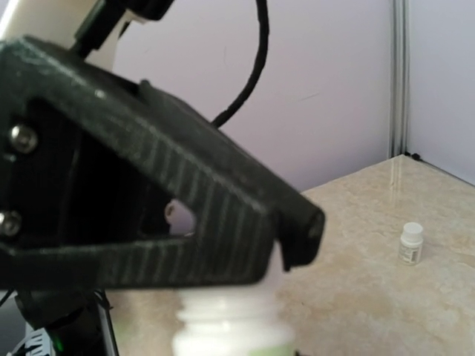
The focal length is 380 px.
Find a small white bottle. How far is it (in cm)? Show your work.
Pixel: (411, 237)
Edge pixels: (400, 242), (422, 245)
Apparent span = sqrt((422 - 400)^2 + (245 - 242)^2) = 22 px
Actual span: about 3.2 cm
Distance = focal length * actual span / apparent span = 380 * 3.2 / 22 = 55.3 cm
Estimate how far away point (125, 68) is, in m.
0.585
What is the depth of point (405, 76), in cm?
81.1
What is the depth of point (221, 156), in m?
0.104
